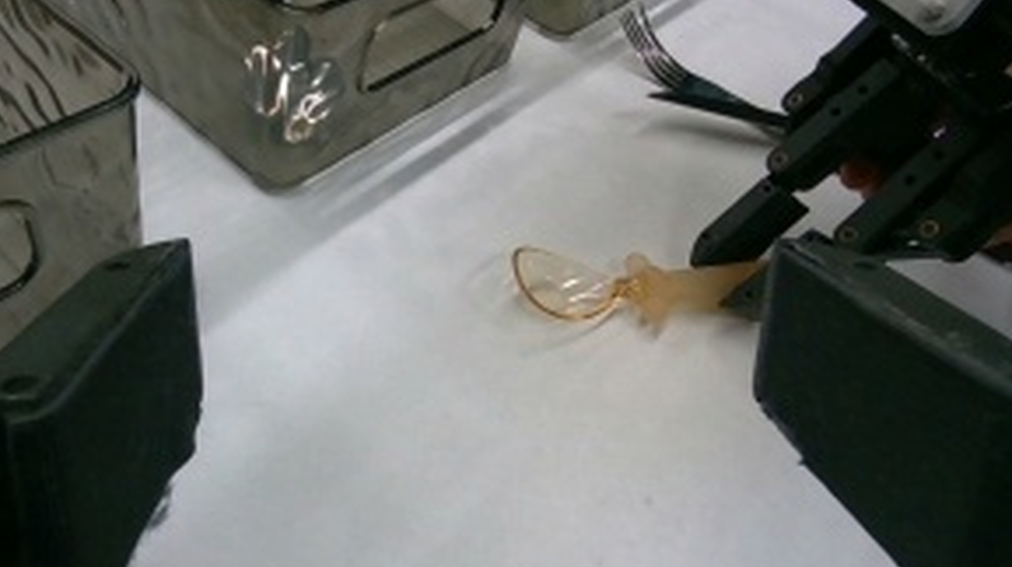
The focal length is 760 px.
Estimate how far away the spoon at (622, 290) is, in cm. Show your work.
Physical span ≈ 7.8 cm
Edge pixels: (521, 284), (731, 297)
Apparent span = √((731 - 521)² + (297 - 284)²) = 210 px
Depth = focal length · physical span / apparent span = 760 · 7.8 / 210 = 28.2 cm
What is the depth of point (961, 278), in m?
0.317
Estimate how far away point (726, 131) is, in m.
0.355
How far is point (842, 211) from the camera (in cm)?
33.0
